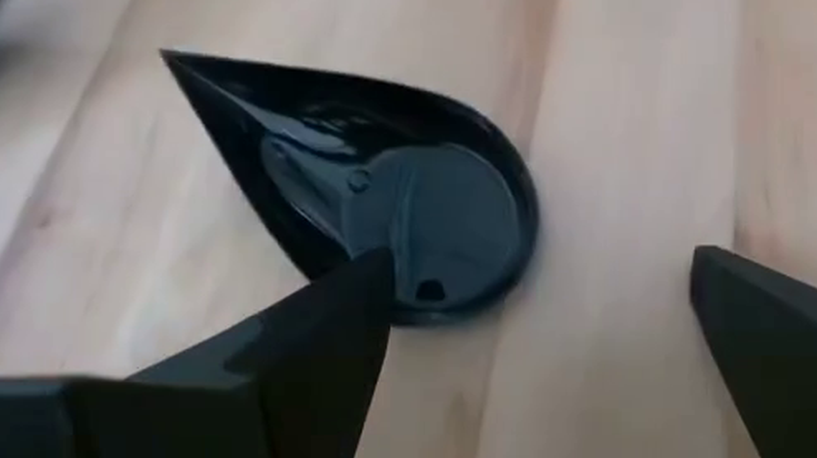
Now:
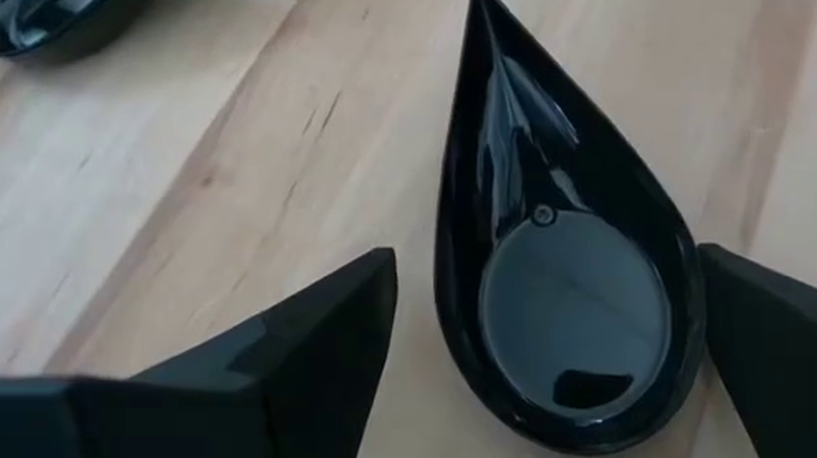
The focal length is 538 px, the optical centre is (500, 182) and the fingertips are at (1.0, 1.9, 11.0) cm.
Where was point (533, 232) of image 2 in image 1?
[358, 196]
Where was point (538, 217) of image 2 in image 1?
[353, 185]
